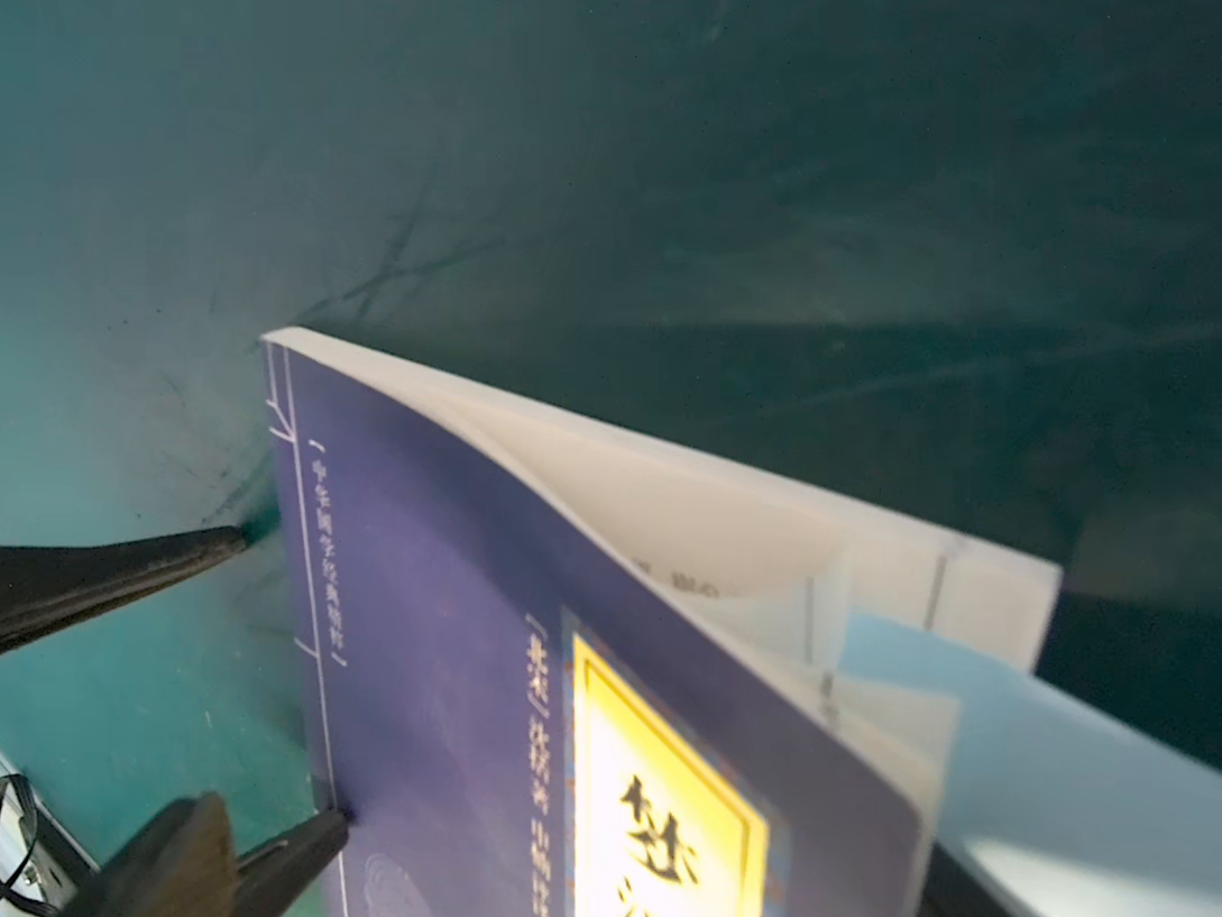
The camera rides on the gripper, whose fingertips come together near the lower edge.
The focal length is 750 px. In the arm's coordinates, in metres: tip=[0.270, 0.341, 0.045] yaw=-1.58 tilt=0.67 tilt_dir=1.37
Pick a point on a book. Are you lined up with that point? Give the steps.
Book: pixel (642, 805)
Spot straight below the gripper: (598, 757)
Gap right in the image ~ 0.009 m
Gap up in the image ~ -0.003 m
Image right, in the arm's axes = (cos(yaw), sin(yaw)) = (cos(-1.58), sin(-1.58)) = (-0.009, -1.000)
Image up, in the arm's axes = (-sin(yaw), cos(yaw)) = (1.000, -0.009)
Move = gap right * image right + gap up * image up = 0.009 * (-0.009, -1.000) + (-0.003) * (1.000, -0.009) = (-0.003, -0.009) m
Target = tip + move = (0.270, 0.341) + (-0.003, -0.009) = (0.267, 0.332) m
Length of the move = sqrt((-0.003)**2 + (-0.009)**2) = 0.009 m
Lined up (within 0.02 m)? 0.009 < 0.02, so yes
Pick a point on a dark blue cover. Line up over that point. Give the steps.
Dark blue cover: pixel (440, 566)
Spot straight below the gripper: (598, 757)
Gap right in the image ~ -0.036 m
Gap up in the image ~ 0.014 m
Image right, in the arm's axes = (cos(yaw), sin(yaw)) = (cos(-1.58), sin(-1.58)) = (-0.009, -1.000)
Image up, in the arm's axes = (-sin(yaw), cos(yaw)) = (1.000, -0.009)
Move = gap right * image right + gap up * image up = -0.036 * (-0.009, -1.000) + 0.014 * (1.000, -0.009) = (0.014, 0.036) m
Target = tip + move = (0.270, 0.341) + (0.014, 0.036) = (0.284, 0.377) m
Length of the move = sqrt(0.014**2 + 0.036**2) = 0.039 m
Lined up before the move (within 0.02 m)? 0.039 >= 0.02, so no
